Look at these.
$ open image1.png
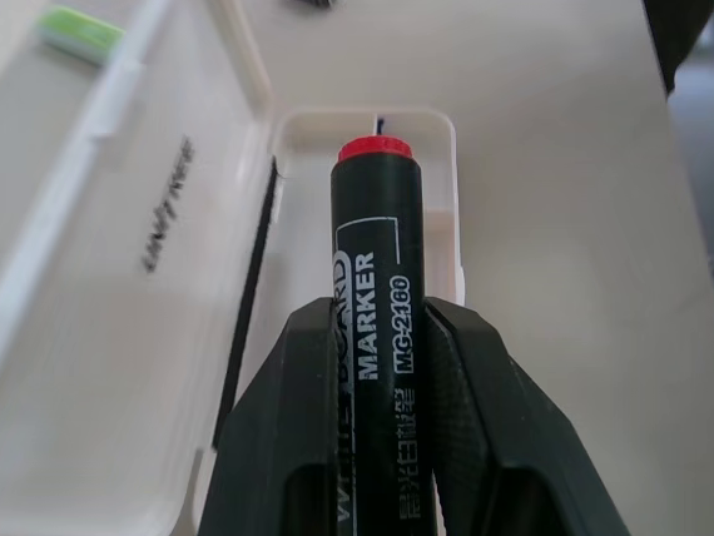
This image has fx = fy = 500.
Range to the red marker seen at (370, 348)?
8.7 centimeters.
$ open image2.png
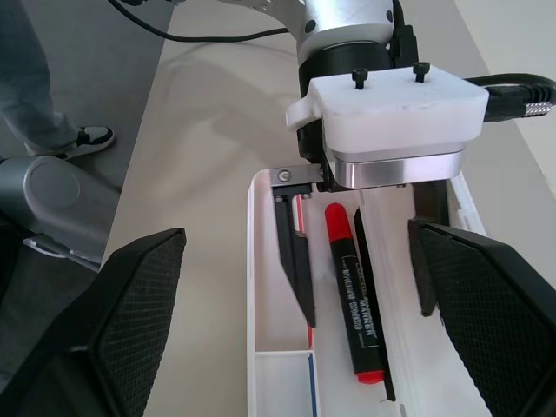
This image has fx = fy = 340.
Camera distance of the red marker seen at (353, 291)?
23.3 centimeters.
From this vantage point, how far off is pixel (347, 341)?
23.6 centimeters.
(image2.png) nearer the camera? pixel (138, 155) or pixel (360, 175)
Pixel (360, 175).
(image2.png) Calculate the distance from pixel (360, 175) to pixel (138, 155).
24.3 centimeters.
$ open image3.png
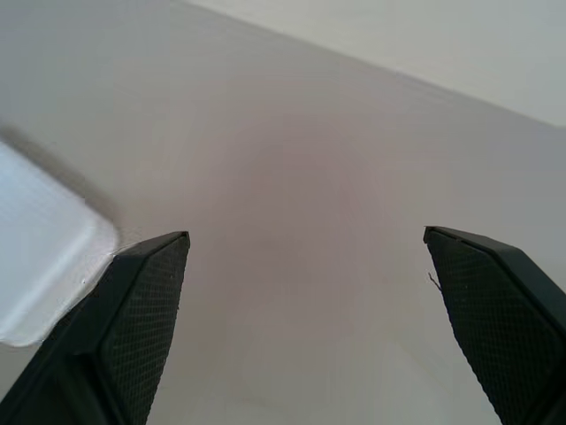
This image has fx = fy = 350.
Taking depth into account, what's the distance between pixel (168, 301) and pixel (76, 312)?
2.5 centimeters.
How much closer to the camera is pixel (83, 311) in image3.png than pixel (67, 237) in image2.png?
35.5 centimeters.
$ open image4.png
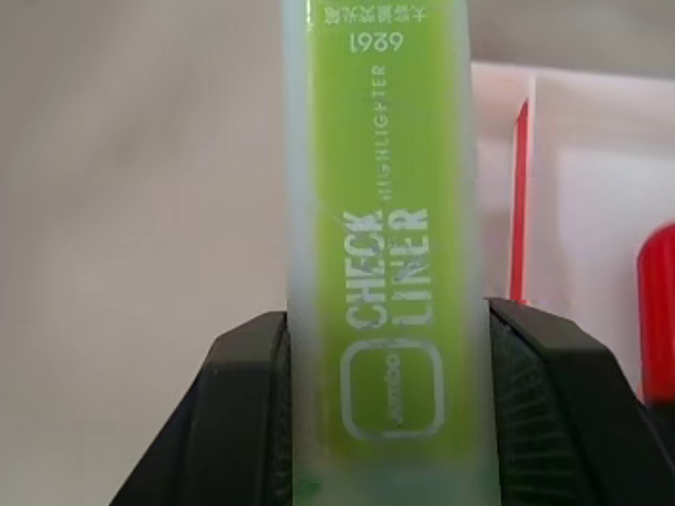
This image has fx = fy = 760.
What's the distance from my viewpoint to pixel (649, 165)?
17.1 centimeters.
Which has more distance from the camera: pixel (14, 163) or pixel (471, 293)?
Pixel (14, 163).
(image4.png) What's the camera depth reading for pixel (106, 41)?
19.1 centimeters.
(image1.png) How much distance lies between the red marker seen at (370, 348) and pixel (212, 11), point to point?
17.8 centimeters.
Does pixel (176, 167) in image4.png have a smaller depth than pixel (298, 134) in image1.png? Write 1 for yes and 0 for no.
1
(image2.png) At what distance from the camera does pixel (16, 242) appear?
37.0 centimeters.
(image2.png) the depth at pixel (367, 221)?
25.7 centimeters.
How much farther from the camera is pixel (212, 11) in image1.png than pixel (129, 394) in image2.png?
14.0 centimeters.
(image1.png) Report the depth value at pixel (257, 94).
25.2 centimeters.
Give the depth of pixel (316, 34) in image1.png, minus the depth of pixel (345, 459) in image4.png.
23.3 centimeters.
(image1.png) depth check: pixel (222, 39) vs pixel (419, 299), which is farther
Pixel (222, 39).
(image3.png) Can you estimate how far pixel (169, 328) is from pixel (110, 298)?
2.5 centimeters.
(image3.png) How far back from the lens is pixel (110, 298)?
6.3 centimeters.
